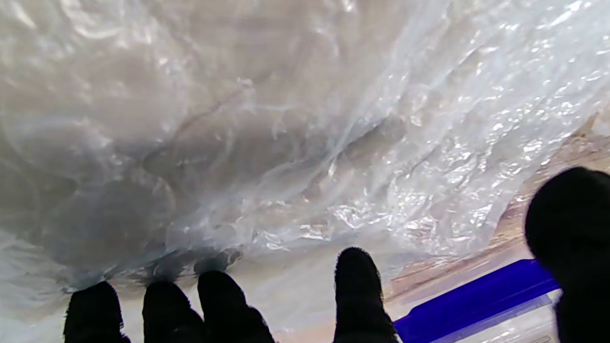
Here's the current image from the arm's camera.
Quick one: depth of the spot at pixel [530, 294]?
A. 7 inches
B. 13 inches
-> B
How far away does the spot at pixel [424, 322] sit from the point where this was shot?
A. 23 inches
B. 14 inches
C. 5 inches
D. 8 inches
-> B
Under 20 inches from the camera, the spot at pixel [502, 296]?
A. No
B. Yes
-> B
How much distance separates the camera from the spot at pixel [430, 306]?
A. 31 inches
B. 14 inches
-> B
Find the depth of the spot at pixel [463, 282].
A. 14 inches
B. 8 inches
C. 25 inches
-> A
